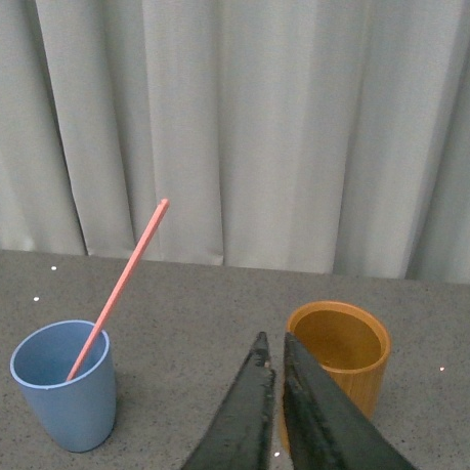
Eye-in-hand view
Question: Going 0.06 meters along the direction the fingers point: short of the cup still?
Answer: Yes

Question: What's the horizontal offset of the cup from the tool tip in this view? Reply in plain English.
Answer: To line the gripper up with the cup, it needs to move 0.141 meters left.

Question: How much do the fingers need to go left or right to get in line with the holder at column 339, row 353? Reply in plain English.
Answer: Relative to the jaws, the side-to-side position of the holder is 0.090 meters right.

Question: Ignoring left-right and up-down, how far ahead of the fingers along the approach axis is the holder? Reply in plain English.
Answer: For the fingertips to be even with the holder, the arm must advance 0.201 meters.

Question: Robot, how far up or down in your own frame do you need to shift to line up with the holder? Reply in plain English.
Answer: The gripper-frame vertical offset from the gripper line to the holder comes out to 0.200 meters down.

